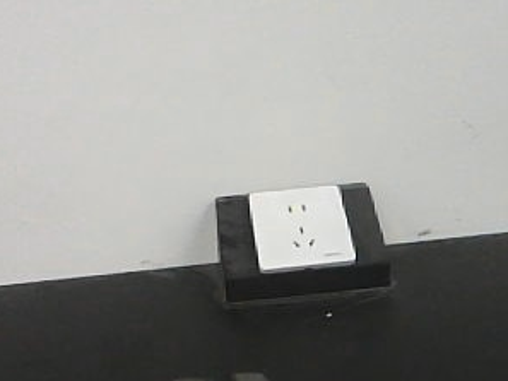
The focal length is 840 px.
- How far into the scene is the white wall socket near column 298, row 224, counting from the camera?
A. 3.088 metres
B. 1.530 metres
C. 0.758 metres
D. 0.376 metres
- C
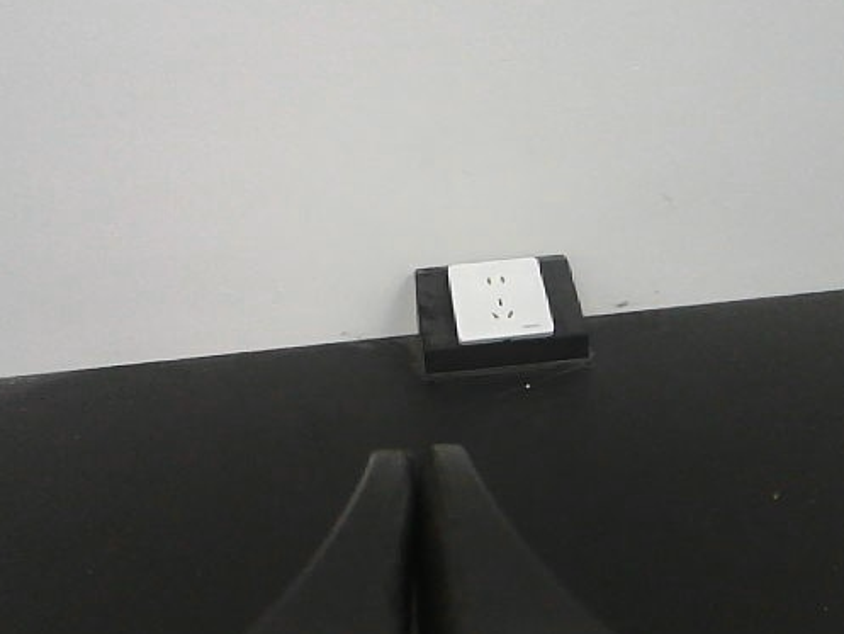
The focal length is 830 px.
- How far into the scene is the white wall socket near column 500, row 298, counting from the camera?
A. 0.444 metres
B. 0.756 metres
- B
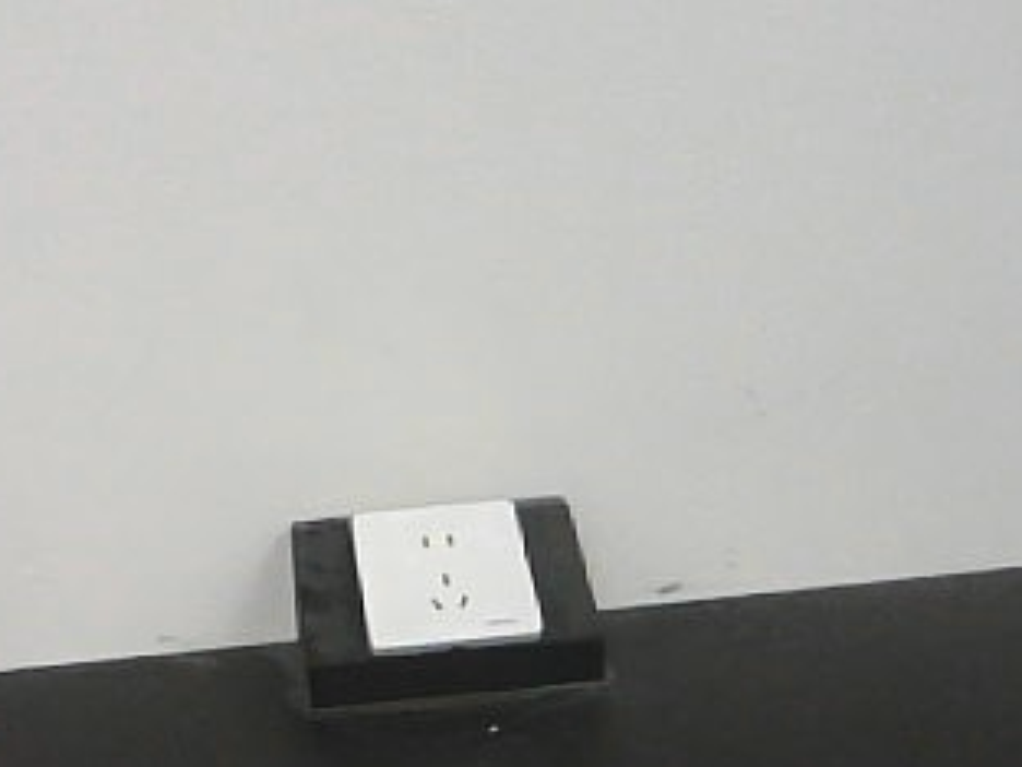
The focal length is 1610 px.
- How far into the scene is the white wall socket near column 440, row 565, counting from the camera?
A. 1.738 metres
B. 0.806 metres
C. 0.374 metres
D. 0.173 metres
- B
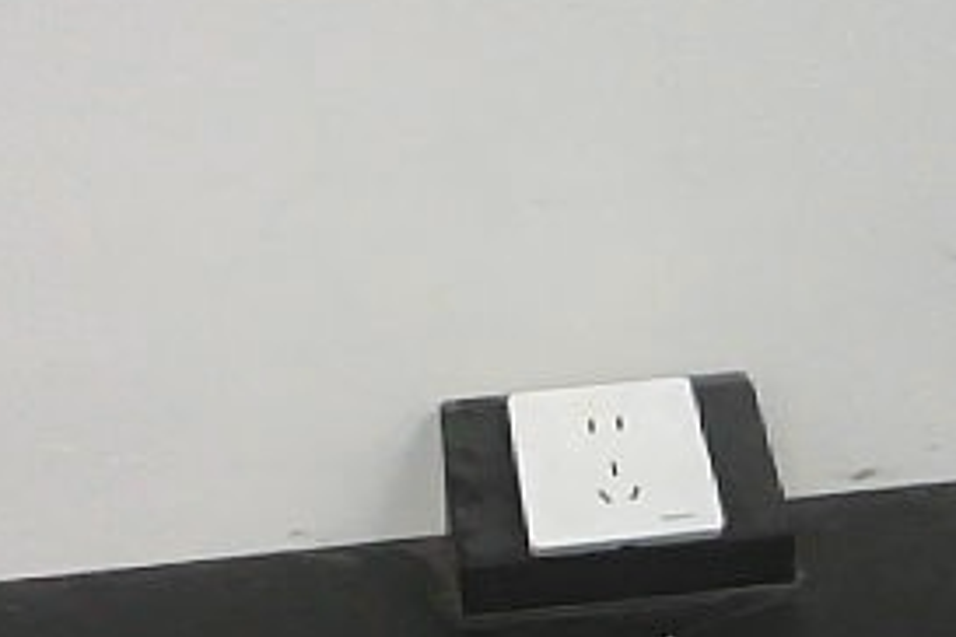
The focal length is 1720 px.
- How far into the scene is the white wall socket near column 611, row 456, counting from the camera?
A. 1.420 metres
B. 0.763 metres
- B
